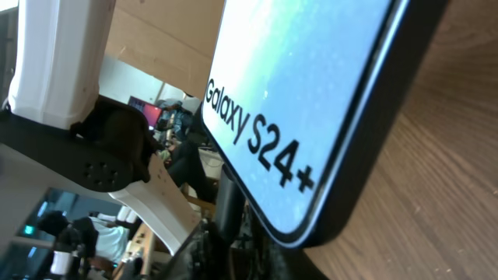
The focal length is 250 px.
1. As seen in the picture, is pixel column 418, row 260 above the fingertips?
no
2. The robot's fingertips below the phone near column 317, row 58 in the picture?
yes
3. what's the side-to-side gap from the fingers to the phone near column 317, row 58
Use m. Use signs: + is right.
0.012
